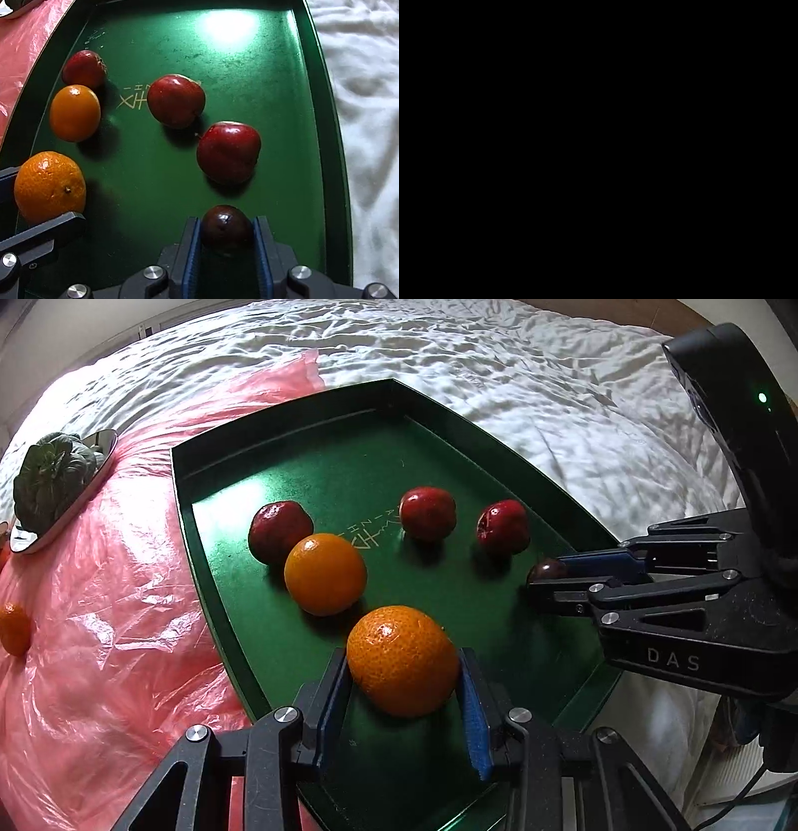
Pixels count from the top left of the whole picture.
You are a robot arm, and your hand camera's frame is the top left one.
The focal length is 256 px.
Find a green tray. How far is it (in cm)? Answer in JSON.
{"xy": [325, 74], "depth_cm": 13.5}
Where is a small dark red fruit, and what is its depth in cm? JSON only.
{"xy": [227, 225], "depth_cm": 11.4}
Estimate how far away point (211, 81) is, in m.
0.173
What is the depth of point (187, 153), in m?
0.153
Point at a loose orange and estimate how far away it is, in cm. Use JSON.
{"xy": [75, 112], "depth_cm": 13.6}
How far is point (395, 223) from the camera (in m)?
0.121
